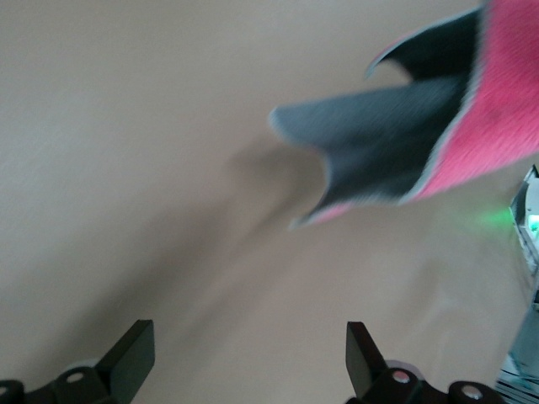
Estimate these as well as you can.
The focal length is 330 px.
Lining my fingers up with the towel at column 405, row 143 takes a sideways move of 11.4 centimeters to the right.
In the wrist camera frame, the gripper points at the towel at column 405, row 143 by going up.
The along-axis distance from the fingertips to the towel at column 405, row 143 works out to 9.9 centimeters.
